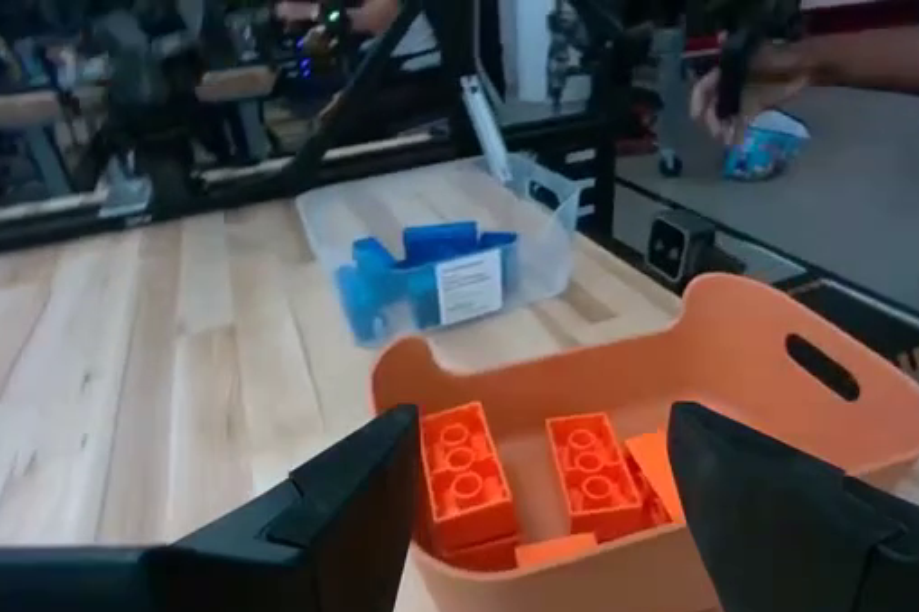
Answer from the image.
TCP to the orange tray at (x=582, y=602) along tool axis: 4.9 centimetres
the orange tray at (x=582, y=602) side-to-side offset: Right by 1.9 centimetres
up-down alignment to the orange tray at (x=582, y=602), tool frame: Down by 9.0 centimetres
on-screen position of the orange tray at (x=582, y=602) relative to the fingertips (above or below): Below
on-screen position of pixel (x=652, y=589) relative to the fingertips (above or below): Below
